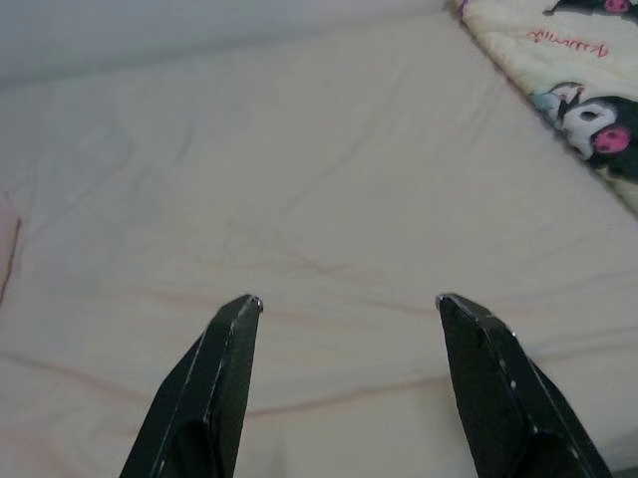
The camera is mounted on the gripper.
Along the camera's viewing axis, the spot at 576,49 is 29 in out.
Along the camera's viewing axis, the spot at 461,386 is 4 in out.
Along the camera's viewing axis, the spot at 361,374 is 17 in out.
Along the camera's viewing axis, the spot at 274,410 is 17 in out.
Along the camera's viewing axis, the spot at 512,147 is 26 in out.
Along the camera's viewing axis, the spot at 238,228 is 23 in out.
